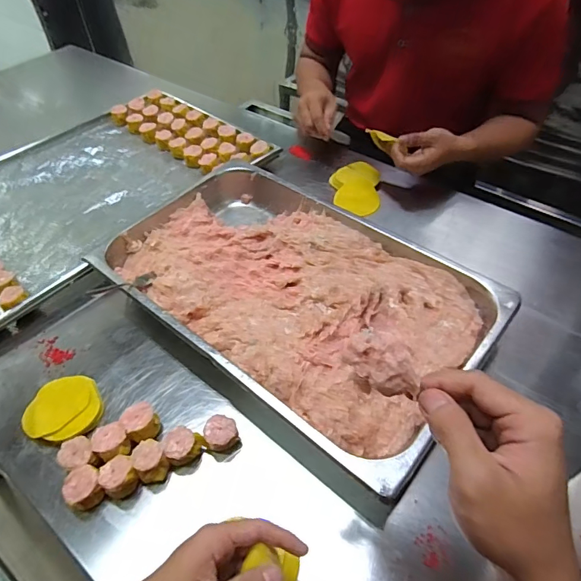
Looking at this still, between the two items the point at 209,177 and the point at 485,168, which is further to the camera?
the point at 485,168

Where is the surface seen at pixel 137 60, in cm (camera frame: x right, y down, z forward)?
(-81.0, -121.9, 232.8)

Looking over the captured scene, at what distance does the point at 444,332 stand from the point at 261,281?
0.27 metres

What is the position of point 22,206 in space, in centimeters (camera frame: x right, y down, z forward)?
(-50.9, -16.0, 83.4)

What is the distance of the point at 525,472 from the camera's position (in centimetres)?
24.5

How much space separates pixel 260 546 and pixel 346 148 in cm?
82.2

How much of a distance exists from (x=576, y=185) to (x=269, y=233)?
5.028ft

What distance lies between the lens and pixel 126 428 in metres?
0.51

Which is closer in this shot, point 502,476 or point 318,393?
point 502,476

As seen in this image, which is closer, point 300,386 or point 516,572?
point 516,572

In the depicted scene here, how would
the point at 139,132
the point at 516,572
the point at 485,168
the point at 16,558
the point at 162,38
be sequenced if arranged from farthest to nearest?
the point at 162,38 > the point at 485,168 > the point at 16,558 > the point at 139,132 > the point at 516,572

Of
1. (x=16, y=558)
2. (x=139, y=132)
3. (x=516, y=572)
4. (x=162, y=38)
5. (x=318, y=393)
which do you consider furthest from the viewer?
(x=162, y=38)

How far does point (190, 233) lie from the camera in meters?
0.71

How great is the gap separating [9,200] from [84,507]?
24.97 inches

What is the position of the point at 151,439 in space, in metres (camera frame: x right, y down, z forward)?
(-0.159, 0.170, 0.502)

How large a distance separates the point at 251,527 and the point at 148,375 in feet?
0.94

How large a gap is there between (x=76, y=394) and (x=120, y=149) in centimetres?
59.8

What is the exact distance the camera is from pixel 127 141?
0.97 metres

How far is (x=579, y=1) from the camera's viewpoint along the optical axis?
1069 mm

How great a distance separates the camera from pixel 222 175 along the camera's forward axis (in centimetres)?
78.6

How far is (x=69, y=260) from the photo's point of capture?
735mm

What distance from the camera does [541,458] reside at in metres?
0.25

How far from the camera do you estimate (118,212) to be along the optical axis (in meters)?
0.80
